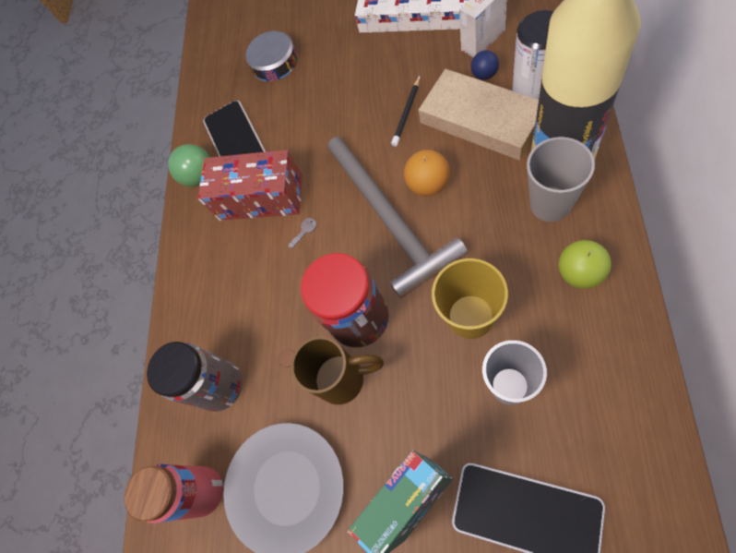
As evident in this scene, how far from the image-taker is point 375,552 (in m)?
0.454

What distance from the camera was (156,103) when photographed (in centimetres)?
211.5

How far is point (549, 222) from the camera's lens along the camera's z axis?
725mm

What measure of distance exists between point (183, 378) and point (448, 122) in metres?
0.508

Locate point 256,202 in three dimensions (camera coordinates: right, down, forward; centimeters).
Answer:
(-16.3, -10.8, 77.7)

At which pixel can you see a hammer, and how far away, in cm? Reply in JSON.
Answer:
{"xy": [397, 226], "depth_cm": 74.0}

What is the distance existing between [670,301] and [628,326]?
359 mm

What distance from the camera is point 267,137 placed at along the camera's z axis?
0.876 metres

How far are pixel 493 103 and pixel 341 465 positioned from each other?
546mm

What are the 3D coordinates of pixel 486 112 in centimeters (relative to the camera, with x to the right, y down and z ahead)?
(17.2, -23.9, 77.0)

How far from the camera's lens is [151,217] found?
6.286 feet

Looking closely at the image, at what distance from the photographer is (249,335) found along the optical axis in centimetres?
75.3

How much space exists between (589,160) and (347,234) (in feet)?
1.114

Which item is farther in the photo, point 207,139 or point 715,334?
point 207,139

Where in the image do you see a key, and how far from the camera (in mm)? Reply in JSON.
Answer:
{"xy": [305, 229], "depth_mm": 793}

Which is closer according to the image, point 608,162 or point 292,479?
point 292,479

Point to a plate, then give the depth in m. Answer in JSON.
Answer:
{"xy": [283, 489], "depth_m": 0.664}

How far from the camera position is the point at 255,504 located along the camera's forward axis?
664mm

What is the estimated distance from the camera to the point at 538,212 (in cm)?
71.4

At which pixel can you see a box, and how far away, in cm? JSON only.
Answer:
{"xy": [480, 114], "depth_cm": 77.0}

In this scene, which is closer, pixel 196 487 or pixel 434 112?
pixel 196 487
